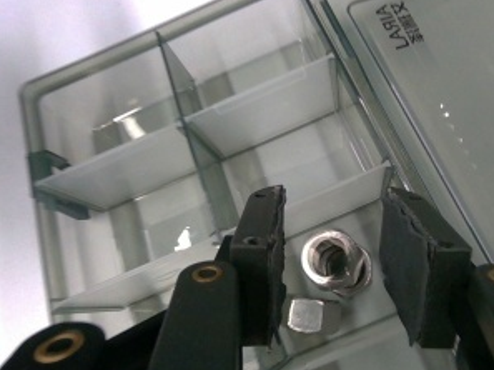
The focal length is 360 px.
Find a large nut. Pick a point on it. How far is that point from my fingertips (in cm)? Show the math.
Where the fingertips would meet: pixel (325, 209), depth ≈ 11.2 cm
Large nut: pixel (316, 314), depth ≈ 13.1 cm
Ahead = object depth - fingertip depth = 13.1 - 11.2 = 1.9 cm
Right of the fingertips ≈ -0.2 cm
Down from the fingertips ≈ 3.9 cm
Total distance = sqrt(ahead^2 + right^2 + down^2) = sqrt(1.9^2 + (-0.2)^2 + 3.9^2) = 4.3 cm
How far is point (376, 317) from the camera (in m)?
0.15
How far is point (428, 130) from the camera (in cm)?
16.5
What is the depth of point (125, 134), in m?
0.19
